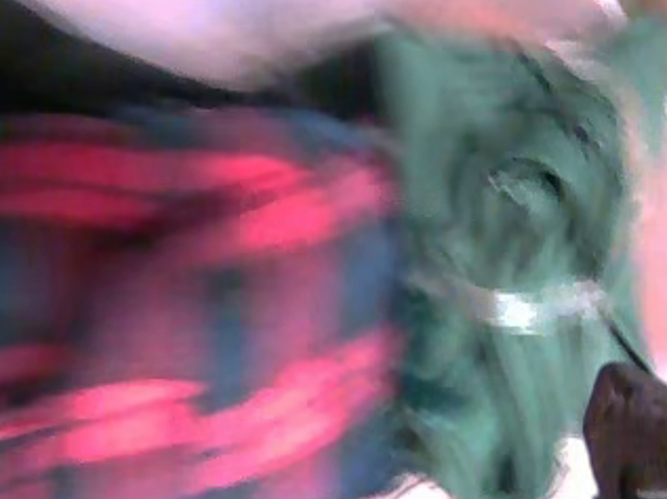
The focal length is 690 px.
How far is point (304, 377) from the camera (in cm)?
21.5
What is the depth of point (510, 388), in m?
0.249
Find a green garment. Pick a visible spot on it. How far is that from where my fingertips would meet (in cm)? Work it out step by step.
Where the fingertips would meet: at (239, 402), depth ≈ 9.5 cm
Green garment: at (508, 127), depth ≈ 24.7 cm
Forward = object depth − fingertip depth = 24.7 − 9.5 = 15.2 cm
Right of the fingertips ≈ 9.6 cm
Down from the fingertips ≈ -4.6 cm
Total distance = √(forward² + right² + down²) = √(15.2² + 9.6² + (-4.6)²) = 18.6 cm
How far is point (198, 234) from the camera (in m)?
0.205
